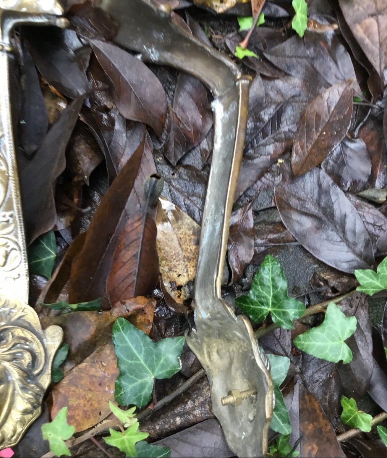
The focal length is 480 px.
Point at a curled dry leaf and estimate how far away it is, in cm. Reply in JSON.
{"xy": [177, 248], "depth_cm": 27.7}
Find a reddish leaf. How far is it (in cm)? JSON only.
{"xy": [103, 236], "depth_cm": 26.1}
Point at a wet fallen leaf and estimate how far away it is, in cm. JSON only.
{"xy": [324, 220], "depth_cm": 28.1}
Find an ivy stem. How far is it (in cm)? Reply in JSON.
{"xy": [307, 313], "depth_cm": 27.8}
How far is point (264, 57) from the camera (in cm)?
29.7
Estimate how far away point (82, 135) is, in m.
0.28
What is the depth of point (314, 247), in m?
0.28
